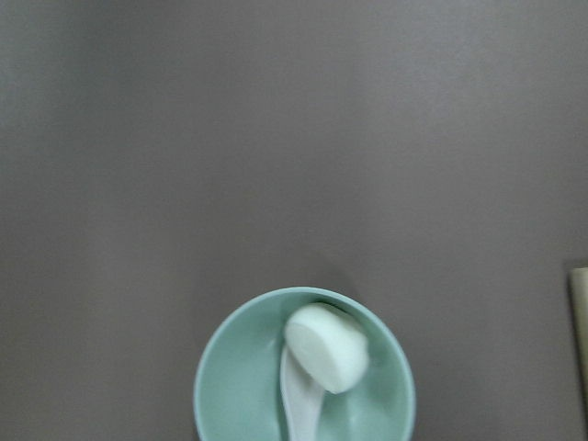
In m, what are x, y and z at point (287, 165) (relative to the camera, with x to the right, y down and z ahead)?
(-0.006, -0.042, 0.335)

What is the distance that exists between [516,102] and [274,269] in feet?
0.73

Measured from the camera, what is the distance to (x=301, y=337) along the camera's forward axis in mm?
282

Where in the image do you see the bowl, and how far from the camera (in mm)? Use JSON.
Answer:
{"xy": [230, 387], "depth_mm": 291}

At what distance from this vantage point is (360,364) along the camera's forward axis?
27.9 centimetres

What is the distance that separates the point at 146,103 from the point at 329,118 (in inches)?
6.08

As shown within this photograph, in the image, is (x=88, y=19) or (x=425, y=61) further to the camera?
(x=88, y=19)

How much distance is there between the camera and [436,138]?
324 mm

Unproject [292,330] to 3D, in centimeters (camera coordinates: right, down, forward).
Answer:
(-0.2, 7.5, 28.6)

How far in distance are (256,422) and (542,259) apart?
0.768 feet

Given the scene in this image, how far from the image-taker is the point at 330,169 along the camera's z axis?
33.1 centimetres

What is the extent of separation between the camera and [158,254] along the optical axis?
33.9cm

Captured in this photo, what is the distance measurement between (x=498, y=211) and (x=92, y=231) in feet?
1.04

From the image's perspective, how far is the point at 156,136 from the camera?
352 millimetres

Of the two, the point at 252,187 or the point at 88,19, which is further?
the point at 88,19

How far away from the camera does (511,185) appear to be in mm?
313

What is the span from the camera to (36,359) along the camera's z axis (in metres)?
0.34

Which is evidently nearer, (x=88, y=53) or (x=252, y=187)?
(x=252, y=187)
